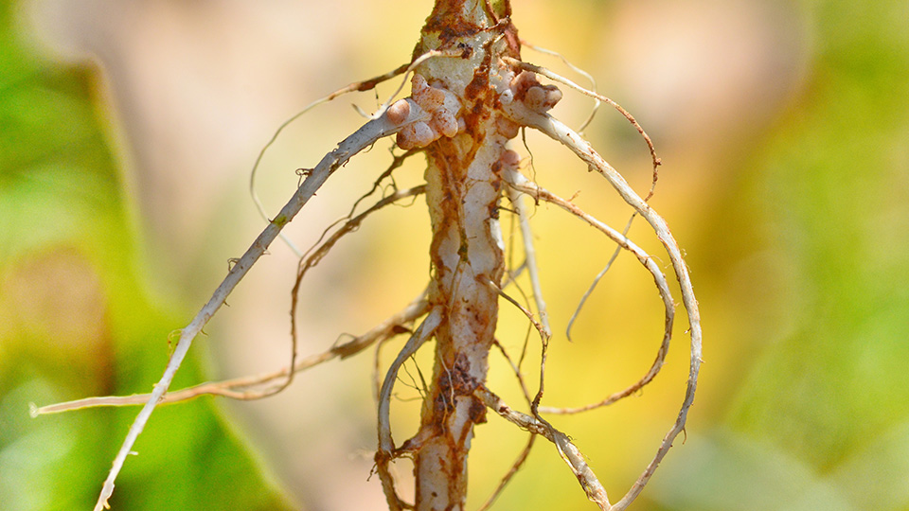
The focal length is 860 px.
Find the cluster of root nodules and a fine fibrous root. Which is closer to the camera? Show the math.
Cluster of root nodules: pixel (432, 107), depth ≈ 8.3 cm
Fine fibrous root: pixel (265, 378), depth ≈ 10.8 cm
Comparison: 8.3 < 10.8
Closer to the camera: cluster of root nodules
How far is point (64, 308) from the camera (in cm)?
12.6
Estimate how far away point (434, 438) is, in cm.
9.3
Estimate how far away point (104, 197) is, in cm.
13.5
